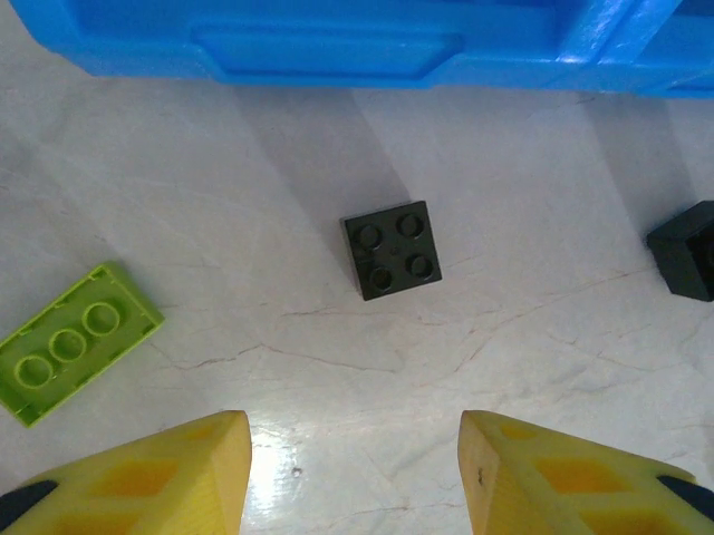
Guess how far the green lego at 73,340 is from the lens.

~16.4 centimeters

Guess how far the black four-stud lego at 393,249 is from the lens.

~16.6 centimeters

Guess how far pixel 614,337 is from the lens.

~20.4 centimeters

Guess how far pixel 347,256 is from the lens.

~18.3 centimeters

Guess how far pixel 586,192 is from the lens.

~19.2 centimeters

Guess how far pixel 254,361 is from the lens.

~18.4 centimeters

